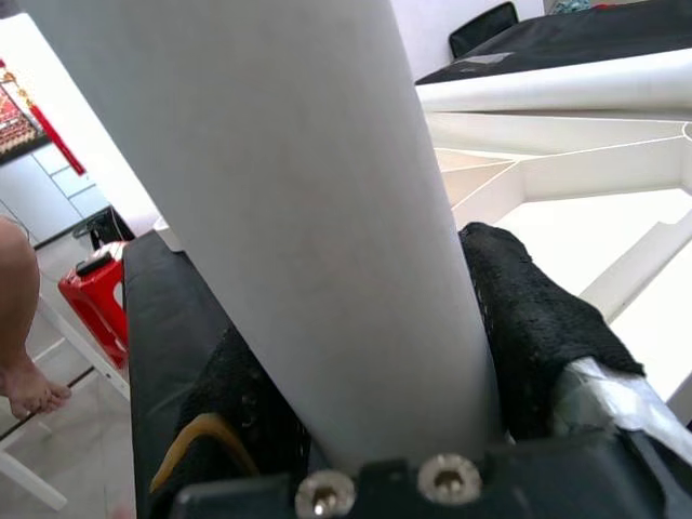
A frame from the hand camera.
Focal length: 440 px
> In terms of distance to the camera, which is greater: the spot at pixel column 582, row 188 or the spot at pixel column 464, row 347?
spot at pixel column 582, row 188
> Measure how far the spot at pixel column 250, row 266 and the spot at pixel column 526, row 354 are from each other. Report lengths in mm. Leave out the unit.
40
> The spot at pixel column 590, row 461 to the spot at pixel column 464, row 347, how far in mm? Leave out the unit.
24
